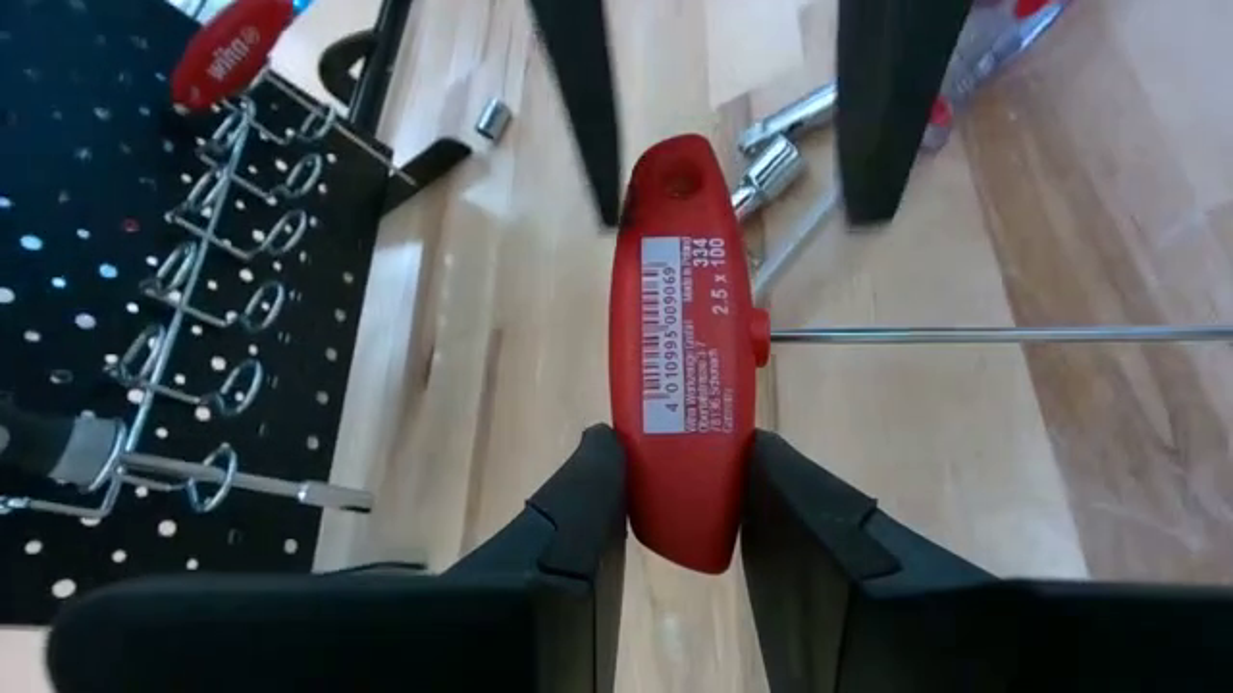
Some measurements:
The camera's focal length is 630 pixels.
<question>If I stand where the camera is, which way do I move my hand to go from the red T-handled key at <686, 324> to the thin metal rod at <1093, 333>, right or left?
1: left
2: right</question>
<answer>2</answer>
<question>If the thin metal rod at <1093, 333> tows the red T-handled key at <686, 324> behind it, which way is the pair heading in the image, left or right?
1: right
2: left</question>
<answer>1</answer>
